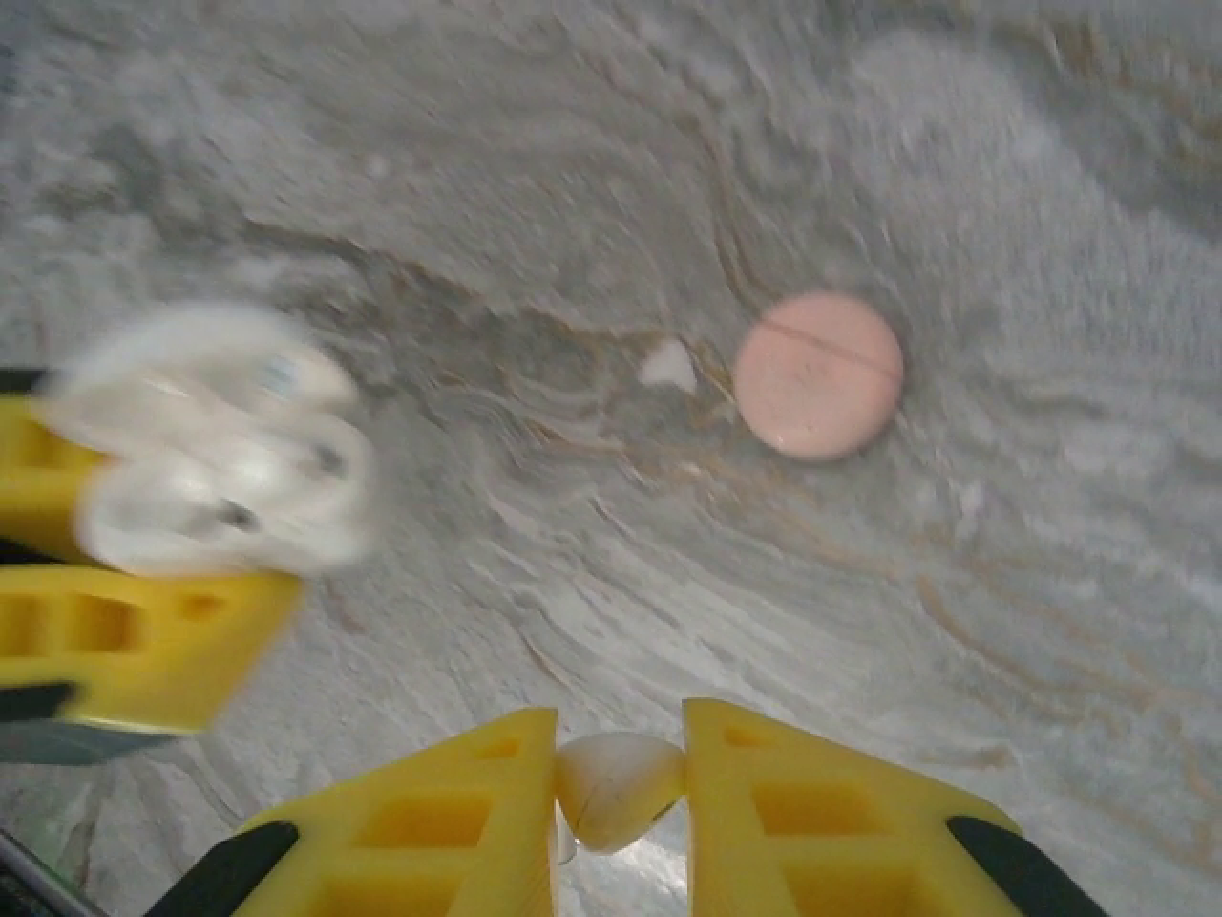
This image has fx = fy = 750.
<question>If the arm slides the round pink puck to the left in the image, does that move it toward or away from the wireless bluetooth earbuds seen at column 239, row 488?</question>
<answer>toward</answer>
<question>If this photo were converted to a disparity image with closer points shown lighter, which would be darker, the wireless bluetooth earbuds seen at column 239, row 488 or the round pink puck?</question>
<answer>the round pink puck</answer>
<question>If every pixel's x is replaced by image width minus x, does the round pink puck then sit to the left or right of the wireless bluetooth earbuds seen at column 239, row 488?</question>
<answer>left</answer>
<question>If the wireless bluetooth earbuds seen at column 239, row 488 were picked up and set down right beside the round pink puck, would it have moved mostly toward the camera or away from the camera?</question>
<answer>away from the camera</answer>
